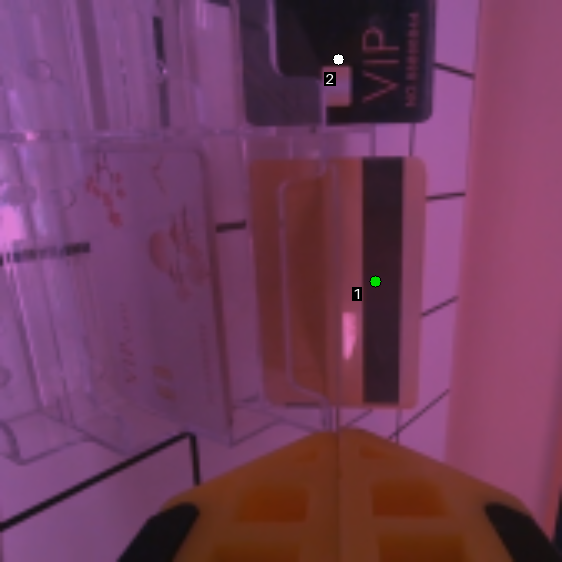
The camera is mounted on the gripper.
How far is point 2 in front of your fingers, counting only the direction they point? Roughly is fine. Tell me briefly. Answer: About 0.07 meters, forward only.
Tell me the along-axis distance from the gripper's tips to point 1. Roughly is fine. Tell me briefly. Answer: Around 0.06 meters forward.
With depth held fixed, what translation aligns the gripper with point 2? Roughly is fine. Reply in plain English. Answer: Needs 0.00 meters right and 0.07 meters up to point at point 2.
